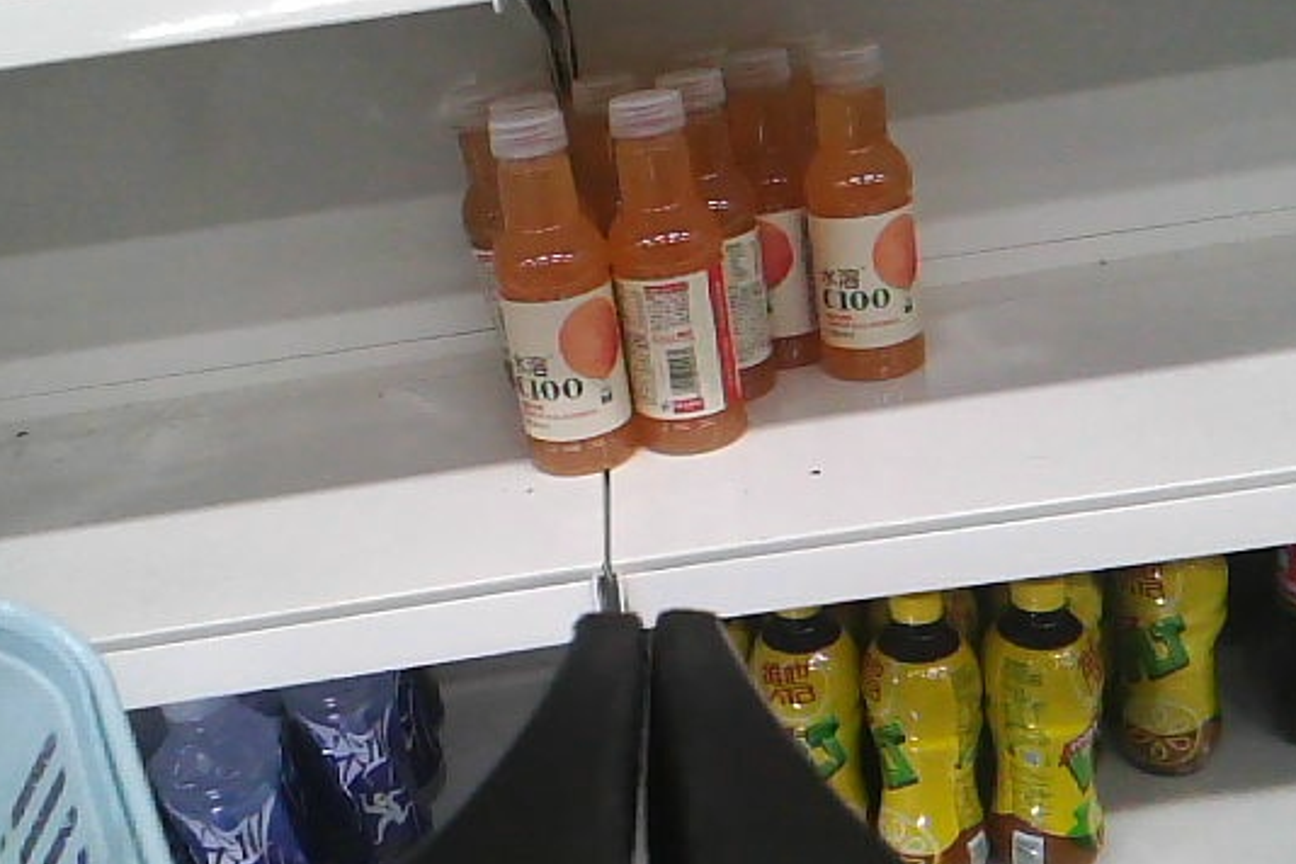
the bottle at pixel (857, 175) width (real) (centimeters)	5.7
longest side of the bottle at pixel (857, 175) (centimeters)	19.5
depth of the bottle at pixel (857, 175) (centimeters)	69.5
